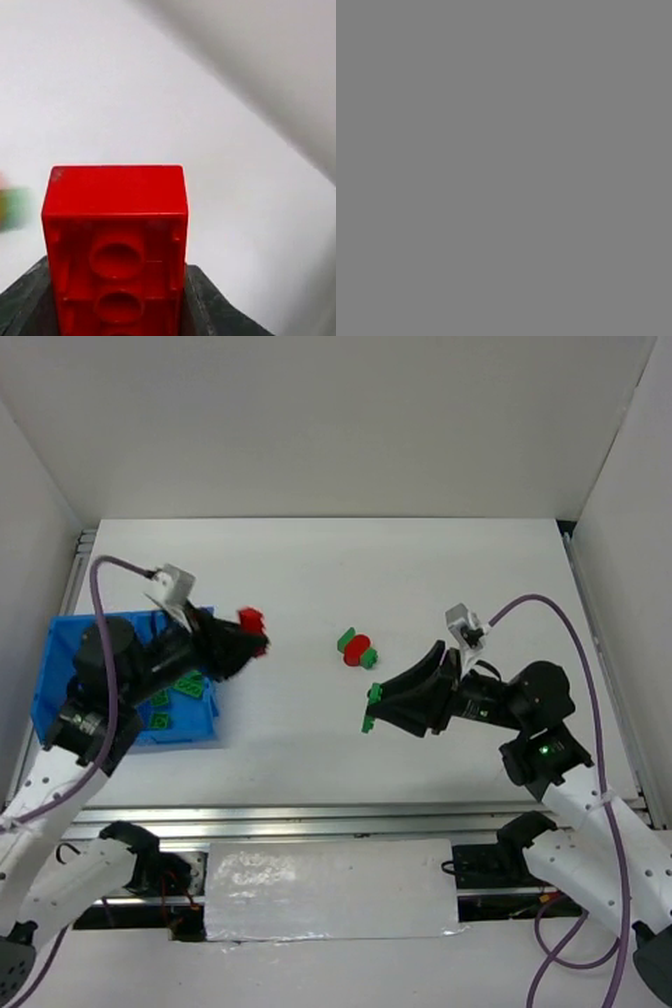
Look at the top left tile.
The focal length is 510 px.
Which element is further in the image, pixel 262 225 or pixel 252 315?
pixel 262 225

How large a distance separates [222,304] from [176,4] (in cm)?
83.6

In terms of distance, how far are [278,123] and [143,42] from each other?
0.24m

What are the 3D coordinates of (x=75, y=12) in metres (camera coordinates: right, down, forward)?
(-0.133, -0.222, 0.745)

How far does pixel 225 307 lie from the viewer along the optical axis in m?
0.10

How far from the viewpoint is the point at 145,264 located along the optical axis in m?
0.12

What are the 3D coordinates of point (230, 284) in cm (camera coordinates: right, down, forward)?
(7.0, 13.3, 57.3)

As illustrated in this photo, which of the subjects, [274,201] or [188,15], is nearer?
[274,201]

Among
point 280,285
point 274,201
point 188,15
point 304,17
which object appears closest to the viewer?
point 280,285

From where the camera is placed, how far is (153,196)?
0.12 metres

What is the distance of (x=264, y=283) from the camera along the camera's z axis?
0.60 m

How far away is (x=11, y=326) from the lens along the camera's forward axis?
0.291 ft

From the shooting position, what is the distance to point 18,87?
23.82 inches

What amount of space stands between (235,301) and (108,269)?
47.1 centimetres

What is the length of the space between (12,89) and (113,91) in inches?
5.39

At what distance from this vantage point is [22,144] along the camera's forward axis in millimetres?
556

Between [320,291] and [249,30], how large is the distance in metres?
0.45

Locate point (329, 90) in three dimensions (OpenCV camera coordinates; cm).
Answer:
(25.3, -12.0, 82.5)

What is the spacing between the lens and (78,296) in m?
0.12

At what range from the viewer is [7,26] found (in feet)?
2.17

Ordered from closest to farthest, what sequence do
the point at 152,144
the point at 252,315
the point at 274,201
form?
the point at 252,315, the point at 152,144, the point at 274,201

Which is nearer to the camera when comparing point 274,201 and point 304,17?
point 274,201

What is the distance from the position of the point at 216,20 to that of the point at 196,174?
36.4cm
